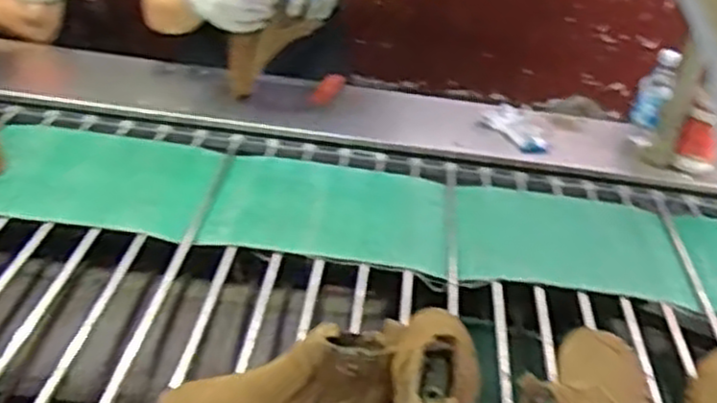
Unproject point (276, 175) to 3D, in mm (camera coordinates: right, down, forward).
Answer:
(-141, -47, 1356)

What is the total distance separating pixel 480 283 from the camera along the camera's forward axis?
117.9cm

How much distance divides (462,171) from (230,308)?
0.531 metres

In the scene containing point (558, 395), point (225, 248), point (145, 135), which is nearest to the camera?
point (558, 395)

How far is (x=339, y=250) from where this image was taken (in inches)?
47.59

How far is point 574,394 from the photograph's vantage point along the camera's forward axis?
89.3cm

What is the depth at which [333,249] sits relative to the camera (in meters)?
1.205

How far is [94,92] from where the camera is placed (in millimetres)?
1527

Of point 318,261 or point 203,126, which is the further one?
point 203,126

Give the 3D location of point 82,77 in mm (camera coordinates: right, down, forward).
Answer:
(-541, -246, 1544)

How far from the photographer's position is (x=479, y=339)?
1382 mm

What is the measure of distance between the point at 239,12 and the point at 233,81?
0.148m

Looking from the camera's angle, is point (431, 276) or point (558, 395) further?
point (431, 276)

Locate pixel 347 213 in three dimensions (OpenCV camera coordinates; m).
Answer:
(-0.015, 0.020, 1.283)

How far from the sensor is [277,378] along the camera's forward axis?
869 millimetres

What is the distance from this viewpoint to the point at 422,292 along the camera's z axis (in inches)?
46.15

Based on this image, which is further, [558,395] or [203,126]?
[203,126]

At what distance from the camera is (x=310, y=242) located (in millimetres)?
1212

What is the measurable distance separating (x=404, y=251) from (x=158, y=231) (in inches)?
15.39

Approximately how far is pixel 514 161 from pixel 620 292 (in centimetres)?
37.9

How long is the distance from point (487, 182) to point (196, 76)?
0.613 metres

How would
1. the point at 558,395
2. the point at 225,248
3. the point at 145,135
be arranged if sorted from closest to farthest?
1. the point at 558,395
2. the point at 225,248
3. the point at 145,135

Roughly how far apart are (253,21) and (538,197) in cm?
61.8
